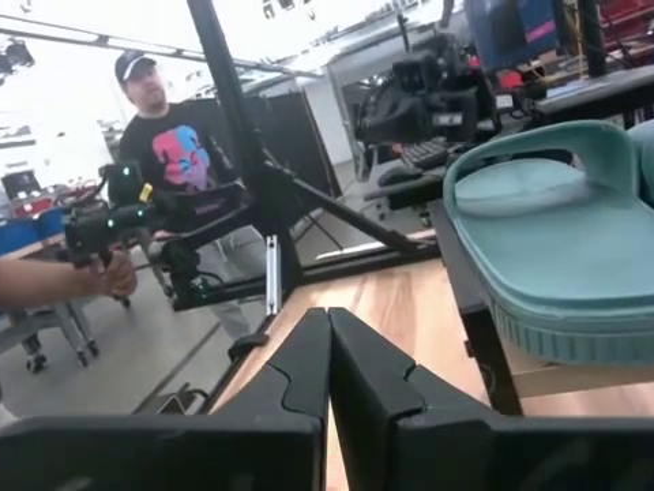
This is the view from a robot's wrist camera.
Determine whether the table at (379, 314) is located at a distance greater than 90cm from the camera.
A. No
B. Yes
A
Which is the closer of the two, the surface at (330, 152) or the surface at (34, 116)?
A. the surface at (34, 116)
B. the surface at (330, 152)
A
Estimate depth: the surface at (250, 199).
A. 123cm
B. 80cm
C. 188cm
B
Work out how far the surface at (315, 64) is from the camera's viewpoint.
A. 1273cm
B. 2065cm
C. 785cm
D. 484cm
D
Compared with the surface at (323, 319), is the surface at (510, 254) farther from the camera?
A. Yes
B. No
A
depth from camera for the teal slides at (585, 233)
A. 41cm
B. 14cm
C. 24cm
C
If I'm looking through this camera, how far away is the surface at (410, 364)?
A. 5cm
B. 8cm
B
